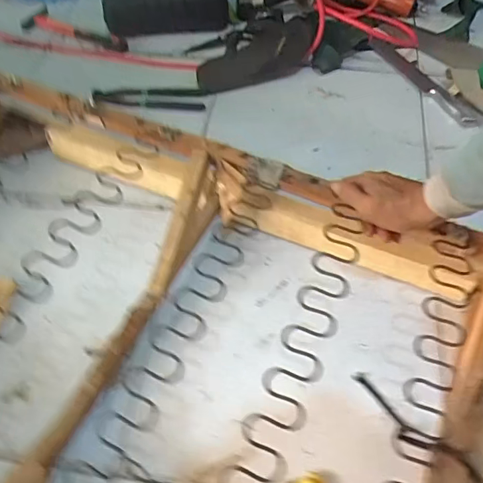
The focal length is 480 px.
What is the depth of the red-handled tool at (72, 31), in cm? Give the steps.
Edge pixels: (21, 22), (128, 47)
Physical span parallel to the image plane ≈ 24.5 cm
Span in pixels = √((128 - 21)² + (47 - 22)²) = 110 px
Depth = focal length × physical span / span in pixels = 480 × 24.5 / 110 = 106.9 cm
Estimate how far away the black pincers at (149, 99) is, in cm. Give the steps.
Edge pixels: (91, 95), (207, 95)
Physical span parallel to the image plane ≈ 22.9 cm
Span in pixels = 207 - 91 = 116 px
Depth = focal length × physical span / span in pixels = 480 × 22.9 / 116 = 94.8 cm
